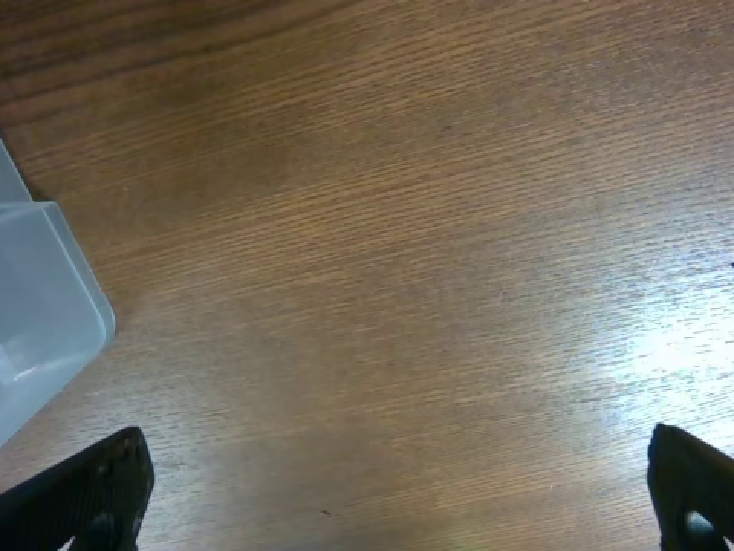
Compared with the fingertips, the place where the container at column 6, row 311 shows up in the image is higher.
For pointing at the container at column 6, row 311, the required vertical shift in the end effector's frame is down.
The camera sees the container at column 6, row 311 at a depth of 23.7 cm.
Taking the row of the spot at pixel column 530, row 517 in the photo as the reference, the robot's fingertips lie above it.
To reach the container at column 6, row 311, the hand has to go left.
